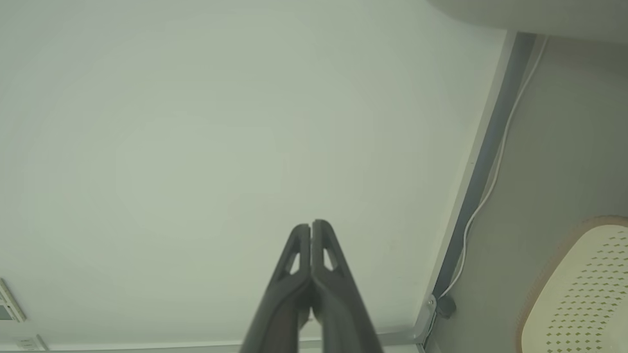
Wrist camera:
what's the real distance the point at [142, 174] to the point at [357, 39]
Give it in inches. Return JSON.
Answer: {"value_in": 21.7}
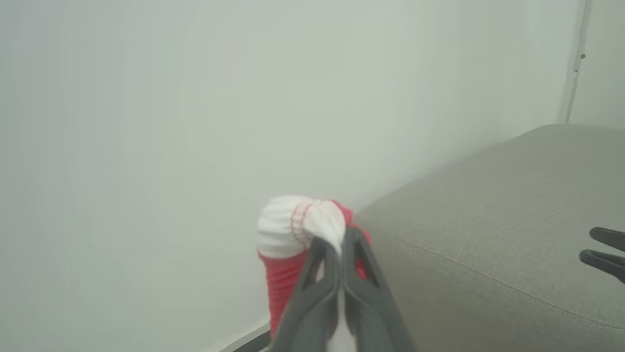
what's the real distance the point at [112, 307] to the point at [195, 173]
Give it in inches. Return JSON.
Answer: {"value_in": 10.6}
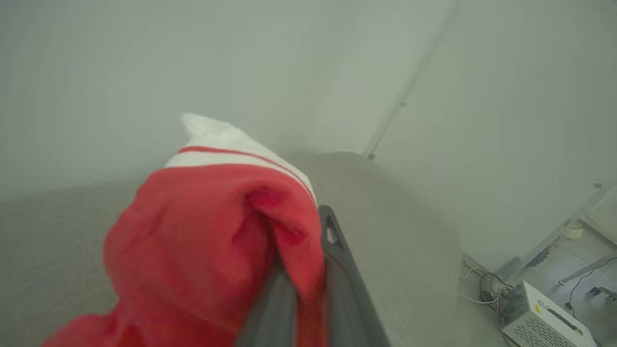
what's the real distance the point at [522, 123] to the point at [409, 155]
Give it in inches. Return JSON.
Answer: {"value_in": 15.9}
